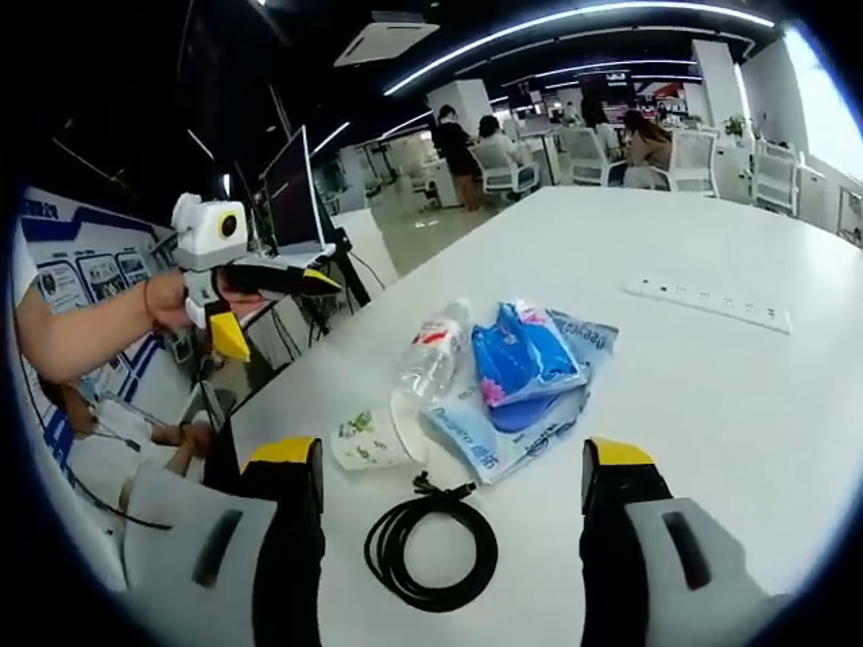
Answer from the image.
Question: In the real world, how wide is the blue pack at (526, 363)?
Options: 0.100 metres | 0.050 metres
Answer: 0.100 metres

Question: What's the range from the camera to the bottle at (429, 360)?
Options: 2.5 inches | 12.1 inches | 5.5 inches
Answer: 12.1 inches

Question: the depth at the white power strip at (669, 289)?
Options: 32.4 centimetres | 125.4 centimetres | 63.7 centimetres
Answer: 32.4 centimetres

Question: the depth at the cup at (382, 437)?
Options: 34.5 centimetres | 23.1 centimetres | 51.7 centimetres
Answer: 23.1 centimetres

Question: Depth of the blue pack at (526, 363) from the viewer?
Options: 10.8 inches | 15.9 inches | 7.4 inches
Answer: 10.8 inches

